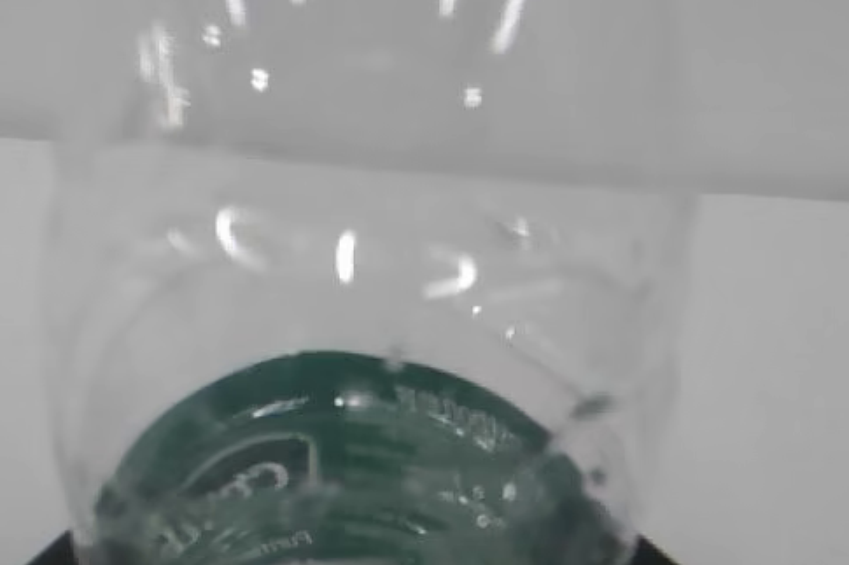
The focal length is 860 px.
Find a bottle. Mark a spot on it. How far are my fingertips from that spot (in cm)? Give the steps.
Where the fingertips would meet: at (340, 538), depth: about 12.1 cm
Bottle: at (366, 259), depth: about 32.5 cm
Ahead = object depth - fingertip depth = 32.5 - 12.1 = 20.4 cm
Right of the fingertips: about 0.8 cm
Down from the fingertips: about -6.3 cm
Straight-line distance = sqrt(ahead^2 + right^2 + down^2) = sqrt(20.4^2 + 0.8^2 + (-6.3)^2) = 21.4 cm
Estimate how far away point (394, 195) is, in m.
0.36
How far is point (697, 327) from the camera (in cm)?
28.0
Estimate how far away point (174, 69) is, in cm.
36.3
